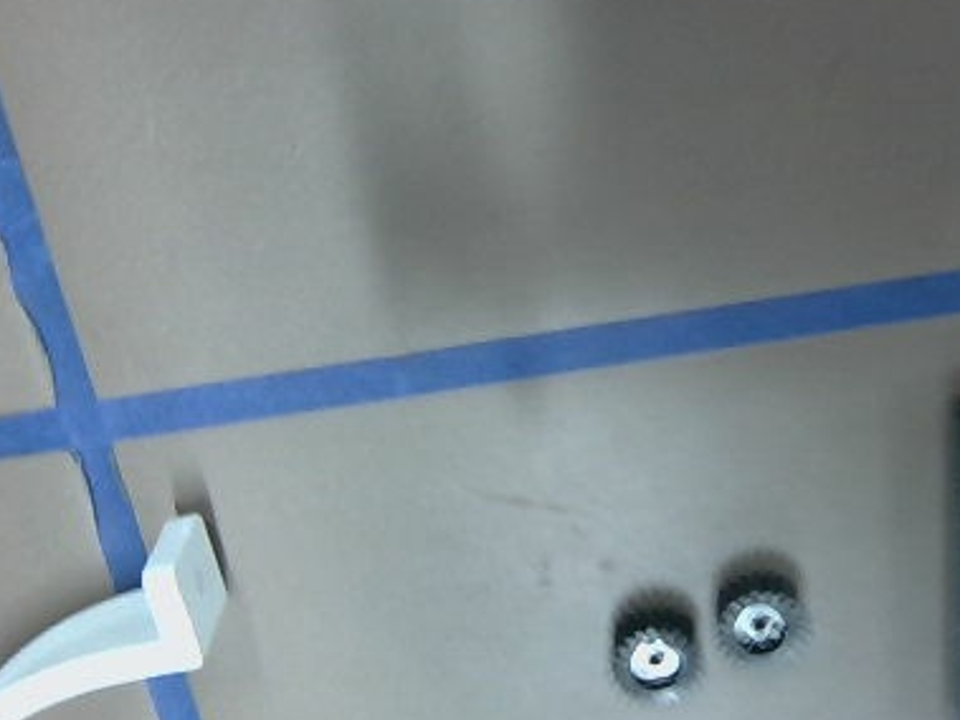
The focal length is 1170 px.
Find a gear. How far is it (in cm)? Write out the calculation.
Position in the image: (761, 609)
Endpoints: (720, 614), (804, 614)
Apparent size = 804 - 720 = 84 px
Real size ≈ 2.0 cm
Depth = focal length * real size / apparent size = 1170 * 2.0 / 84 = 27.9 cm
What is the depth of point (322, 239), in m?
0.25
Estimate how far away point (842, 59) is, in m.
0.24
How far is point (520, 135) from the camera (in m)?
0.24
